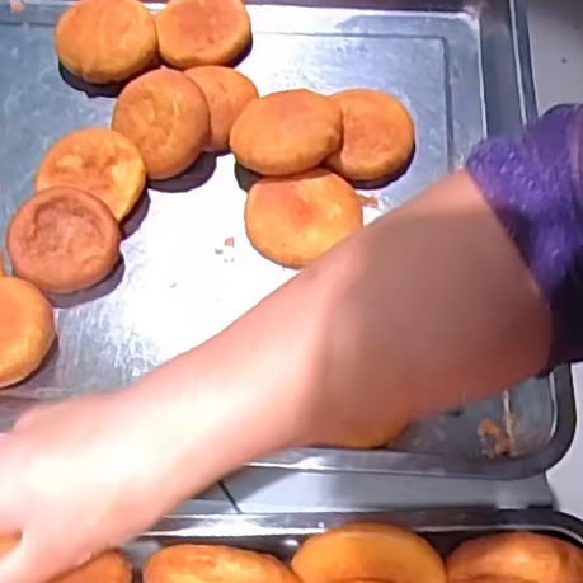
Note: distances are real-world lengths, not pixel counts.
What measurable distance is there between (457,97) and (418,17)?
0.10 metres

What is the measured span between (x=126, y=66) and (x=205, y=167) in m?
0.11

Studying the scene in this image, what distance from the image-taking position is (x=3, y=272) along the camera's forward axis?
550 mm

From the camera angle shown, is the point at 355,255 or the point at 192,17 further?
the point at 192,17

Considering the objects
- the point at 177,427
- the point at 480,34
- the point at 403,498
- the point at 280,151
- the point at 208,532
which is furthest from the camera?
the point at 480,34

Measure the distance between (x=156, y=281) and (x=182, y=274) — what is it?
0.02 metres

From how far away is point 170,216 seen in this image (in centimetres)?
60.4

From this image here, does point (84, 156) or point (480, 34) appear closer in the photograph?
point (84, 156)

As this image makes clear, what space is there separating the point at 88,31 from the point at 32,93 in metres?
0.07

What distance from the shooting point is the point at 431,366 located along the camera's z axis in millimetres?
322

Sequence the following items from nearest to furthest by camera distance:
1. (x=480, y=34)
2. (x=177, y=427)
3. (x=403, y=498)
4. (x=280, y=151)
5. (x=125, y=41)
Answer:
(x=177, y=427), (x=403, y=498), (x=280, y=151), (x=125, y=41), (x=480, y=34)

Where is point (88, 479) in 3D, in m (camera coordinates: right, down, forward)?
(-0.088, 0.082, 0.321)

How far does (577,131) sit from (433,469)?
21.9 centimetres

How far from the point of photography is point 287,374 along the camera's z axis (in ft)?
1.05

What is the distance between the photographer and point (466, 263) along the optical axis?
0.31m

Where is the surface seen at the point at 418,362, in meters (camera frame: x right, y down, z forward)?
(0.055, 0.031, 0.321)

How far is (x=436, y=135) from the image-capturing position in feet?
2.09

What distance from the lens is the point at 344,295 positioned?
0.32 m

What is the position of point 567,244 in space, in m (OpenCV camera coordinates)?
(0.111, -0.018, 0.301)

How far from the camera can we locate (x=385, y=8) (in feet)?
2.34

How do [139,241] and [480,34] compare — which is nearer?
[139,241]

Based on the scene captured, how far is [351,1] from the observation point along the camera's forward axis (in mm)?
713

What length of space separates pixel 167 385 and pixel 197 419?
2.2 centimetres
